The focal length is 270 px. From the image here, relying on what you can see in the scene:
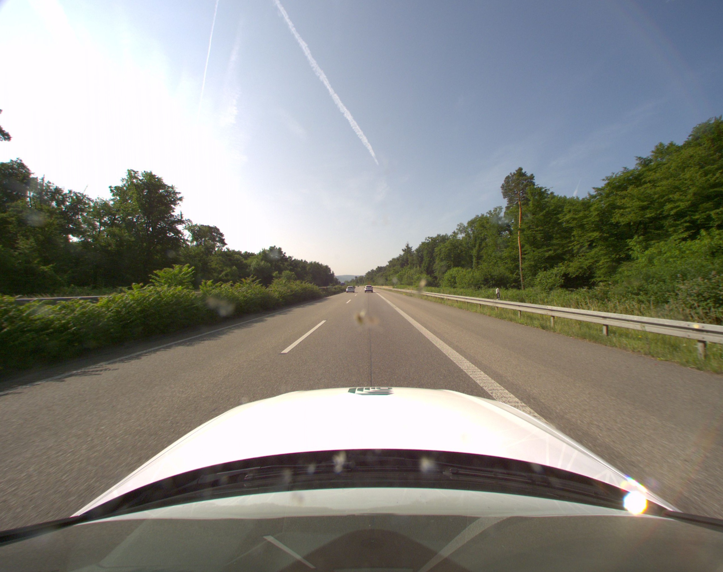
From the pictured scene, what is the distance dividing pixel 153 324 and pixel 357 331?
244 inches

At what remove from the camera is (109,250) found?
3887 centimetres

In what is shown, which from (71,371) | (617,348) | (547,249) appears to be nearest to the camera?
(71,371)

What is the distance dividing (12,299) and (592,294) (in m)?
18.1

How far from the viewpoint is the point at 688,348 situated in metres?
5.22

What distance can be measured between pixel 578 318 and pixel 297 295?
20340 millimetres

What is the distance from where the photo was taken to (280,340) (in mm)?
7689

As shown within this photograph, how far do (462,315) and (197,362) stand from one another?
36.6 feet

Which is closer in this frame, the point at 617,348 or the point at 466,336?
the point at 617,348

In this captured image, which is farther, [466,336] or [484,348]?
[466,336]

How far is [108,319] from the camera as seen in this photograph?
6.83 meters

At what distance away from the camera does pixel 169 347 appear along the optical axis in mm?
7189

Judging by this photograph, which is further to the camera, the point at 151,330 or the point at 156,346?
the point at 151,330

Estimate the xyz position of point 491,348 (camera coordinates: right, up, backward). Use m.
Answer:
(2.92, -1.49, -6.32)

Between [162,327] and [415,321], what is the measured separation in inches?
353

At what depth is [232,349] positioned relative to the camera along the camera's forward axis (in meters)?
6.73

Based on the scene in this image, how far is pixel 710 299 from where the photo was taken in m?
7.59

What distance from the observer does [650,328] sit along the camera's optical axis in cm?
582

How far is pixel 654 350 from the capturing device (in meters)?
5.57

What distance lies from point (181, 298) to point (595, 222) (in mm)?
39277

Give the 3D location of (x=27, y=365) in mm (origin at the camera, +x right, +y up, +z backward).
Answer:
(-6469, -1526, -5163)

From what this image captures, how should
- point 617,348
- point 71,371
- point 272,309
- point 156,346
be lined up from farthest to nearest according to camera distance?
point 272,309, point 156,346, point 617,348, point 71,371

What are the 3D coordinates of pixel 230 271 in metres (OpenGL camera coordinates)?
(-33.51, 3.14, -66.56)
